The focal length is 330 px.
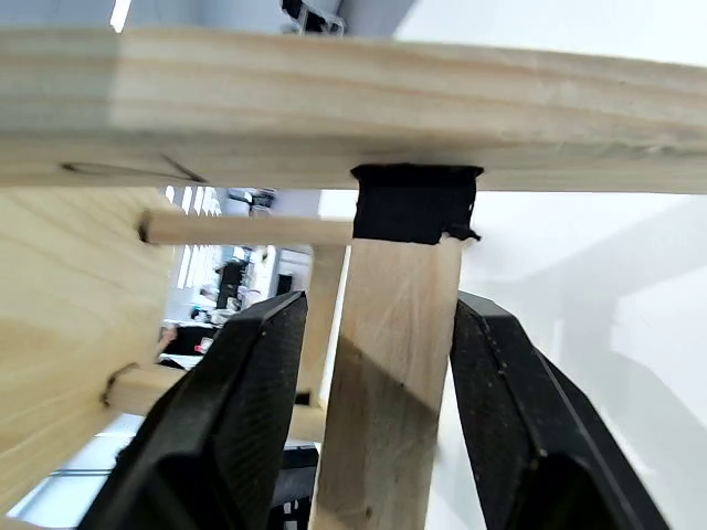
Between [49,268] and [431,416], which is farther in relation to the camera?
[49,268]

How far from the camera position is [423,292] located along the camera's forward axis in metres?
0.08

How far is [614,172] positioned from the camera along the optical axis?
0.239 feet

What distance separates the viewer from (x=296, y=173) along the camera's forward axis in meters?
0.08

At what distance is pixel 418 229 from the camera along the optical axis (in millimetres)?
77

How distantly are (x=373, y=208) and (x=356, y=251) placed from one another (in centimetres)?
1.1

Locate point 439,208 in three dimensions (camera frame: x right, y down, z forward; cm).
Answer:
(1.6, -1.6, 7.5)

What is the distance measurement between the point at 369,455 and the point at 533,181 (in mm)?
78

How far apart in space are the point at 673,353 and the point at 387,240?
13.2cm

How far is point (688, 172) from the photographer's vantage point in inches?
2.91

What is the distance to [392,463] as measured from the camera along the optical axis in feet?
0.28

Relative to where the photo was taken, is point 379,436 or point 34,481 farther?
point 34,481

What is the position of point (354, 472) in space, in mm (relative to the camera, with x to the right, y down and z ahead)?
(-3, 49, 85)

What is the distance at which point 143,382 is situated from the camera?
19.0 centimetres

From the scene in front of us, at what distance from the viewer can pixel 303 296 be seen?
4.12 inches

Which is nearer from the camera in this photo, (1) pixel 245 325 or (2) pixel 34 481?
(1) pixel 245 325

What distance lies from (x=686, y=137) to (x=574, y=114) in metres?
0.02

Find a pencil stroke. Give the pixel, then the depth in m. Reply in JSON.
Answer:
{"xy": [123, 170], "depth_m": 0.077}
